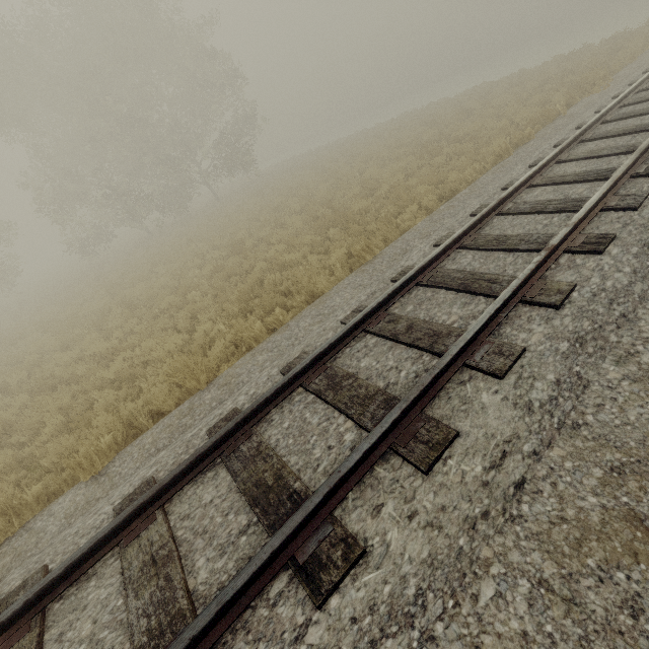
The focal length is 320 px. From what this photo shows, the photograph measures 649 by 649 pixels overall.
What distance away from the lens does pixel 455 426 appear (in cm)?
296

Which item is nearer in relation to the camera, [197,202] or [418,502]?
[418,502]

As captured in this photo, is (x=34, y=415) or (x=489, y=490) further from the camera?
(x=34, y=415)

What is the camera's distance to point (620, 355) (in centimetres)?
308

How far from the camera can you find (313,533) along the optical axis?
2604 millimetres

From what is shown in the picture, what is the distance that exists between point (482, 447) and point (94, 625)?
361cm

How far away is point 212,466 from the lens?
3.69m

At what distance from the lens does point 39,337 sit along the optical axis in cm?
1444

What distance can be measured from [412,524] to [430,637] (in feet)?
2.01

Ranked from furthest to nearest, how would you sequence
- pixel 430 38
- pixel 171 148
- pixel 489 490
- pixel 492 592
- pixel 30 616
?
pixel 430 38, pixel 171 148, pixel 30 616, pixel 489 490, pixel 492 592

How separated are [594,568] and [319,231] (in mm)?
10397

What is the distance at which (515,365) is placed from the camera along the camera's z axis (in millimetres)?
3252

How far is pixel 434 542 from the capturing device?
2.35 meters

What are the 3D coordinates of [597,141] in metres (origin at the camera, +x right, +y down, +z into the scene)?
(6.02, -4.03, 7.15)

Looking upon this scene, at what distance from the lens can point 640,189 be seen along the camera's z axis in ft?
16.3

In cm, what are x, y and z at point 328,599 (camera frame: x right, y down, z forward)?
(2, 193, 227)

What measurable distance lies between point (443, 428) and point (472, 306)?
1948mm

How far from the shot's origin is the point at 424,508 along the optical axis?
8.25 feet

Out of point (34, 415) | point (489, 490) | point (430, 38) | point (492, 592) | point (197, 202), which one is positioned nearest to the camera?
point (492, 592)

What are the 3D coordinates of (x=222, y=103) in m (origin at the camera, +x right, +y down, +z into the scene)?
(-8.51, -18.43, 27.11)

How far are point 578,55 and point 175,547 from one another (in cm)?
3012
